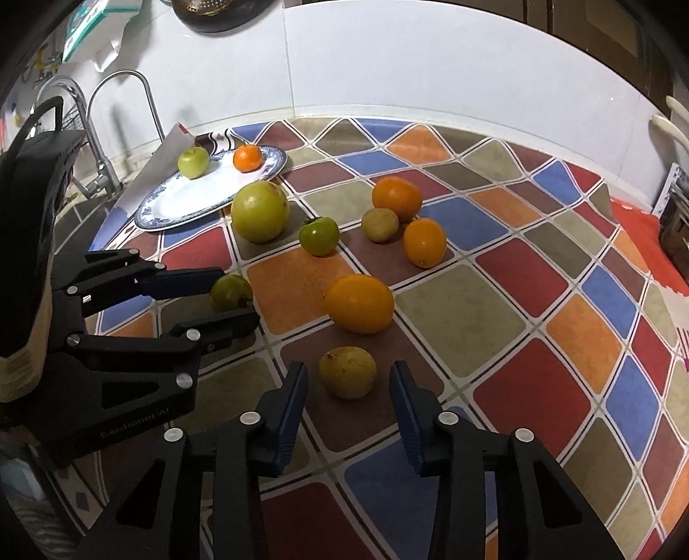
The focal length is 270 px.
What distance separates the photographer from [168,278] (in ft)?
0.431

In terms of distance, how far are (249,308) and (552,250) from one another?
261mm

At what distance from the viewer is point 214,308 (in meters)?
0.152

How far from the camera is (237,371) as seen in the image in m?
0.138

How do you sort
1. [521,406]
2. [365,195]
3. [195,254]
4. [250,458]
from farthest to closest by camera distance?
[365,195]
[195,254]
[521,406]
[250,458]

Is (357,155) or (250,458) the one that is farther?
(357,155)

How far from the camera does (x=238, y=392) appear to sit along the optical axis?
130mm

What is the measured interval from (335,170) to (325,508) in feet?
1.036

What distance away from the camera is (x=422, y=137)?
0.311m

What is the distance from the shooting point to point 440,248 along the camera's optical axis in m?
0.167

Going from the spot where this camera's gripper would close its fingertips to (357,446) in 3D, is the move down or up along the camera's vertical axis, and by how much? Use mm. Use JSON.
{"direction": "down", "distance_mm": 35}

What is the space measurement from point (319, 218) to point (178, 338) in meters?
0.125

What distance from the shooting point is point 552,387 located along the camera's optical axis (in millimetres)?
119

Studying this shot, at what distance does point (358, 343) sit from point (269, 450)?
90mm

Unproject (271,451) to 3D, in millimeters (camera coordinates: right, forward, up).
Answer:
(-22, 66, -45)

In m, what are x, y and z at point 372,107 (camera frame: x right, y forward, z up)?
(0.036, 0.324, 0.284)

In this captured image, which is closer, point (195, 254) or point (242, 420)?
point (242, 420)

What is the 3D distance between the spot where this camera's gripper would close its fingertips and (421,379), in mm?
38

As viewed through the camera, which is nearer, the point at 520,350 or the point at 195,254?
the point at 520,350

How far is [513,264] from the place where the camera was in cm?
18.3

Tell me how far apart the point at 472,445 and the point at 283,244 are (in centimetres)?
18.9

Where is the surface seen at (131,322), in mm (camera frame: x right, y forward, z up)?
(-177, 162, -21)

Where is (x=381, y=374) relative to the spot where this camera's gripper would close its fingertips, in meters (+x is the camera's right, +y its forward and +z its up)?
(0.016, 0.007, -0.005)

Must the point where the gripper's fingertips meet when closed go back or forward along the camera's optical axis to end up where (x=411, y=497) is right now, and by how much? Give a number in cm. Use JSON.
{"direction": "back", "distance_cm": 3.6}

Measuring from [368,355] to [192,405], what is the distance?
81mm

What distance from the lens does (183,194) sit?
0.291m

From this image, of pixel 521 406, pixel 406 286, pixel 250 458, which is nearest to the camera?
pixel 250 458
